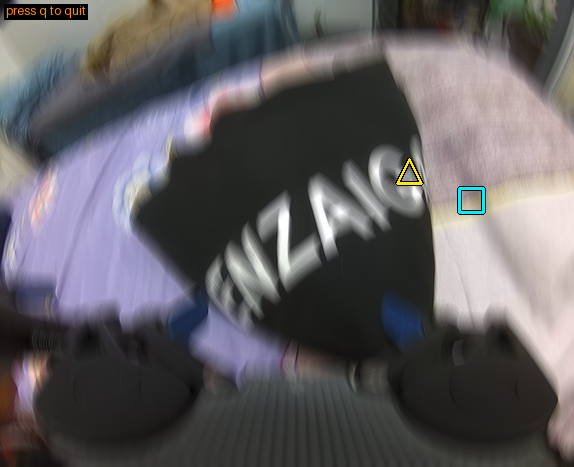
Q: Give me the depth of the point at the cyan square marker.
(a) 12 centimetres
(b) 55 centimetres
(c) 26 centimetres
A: (c)
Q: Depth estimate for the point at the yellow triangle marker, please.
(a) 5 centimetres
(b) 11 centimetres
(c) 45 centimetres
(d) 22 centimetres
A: (d)
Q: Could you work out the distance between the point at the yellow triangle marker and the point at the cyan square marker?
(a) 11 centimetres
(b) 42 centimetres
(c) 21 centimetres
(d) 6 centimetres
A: (a)
